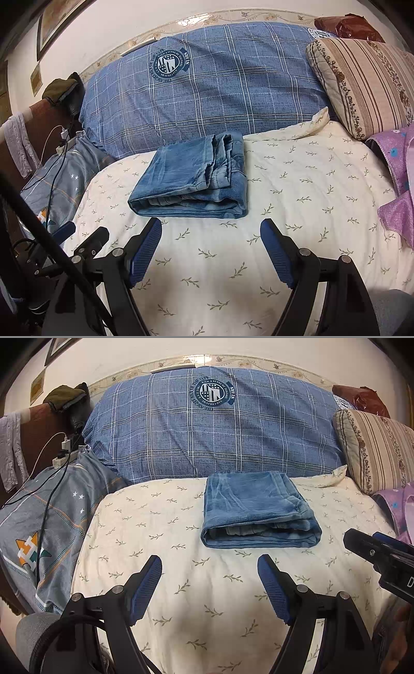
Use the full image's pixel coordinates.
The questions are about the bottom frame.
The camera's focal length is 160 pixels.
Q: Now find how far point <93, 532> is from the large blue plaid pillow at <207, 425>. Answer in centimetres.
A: 44.8 cm.
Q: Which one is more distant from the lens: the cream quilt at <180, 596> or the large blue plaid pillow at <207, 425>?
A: The large blue plaid pillow.
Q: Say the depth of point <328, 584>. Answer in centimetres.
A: 18.1 cm.
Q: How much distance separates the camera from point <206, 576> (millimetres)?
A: 214 mm.
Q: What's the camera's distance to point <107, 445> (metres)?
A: 0.467 m.
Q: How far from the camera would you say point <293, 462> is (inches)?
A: 18.4 in.
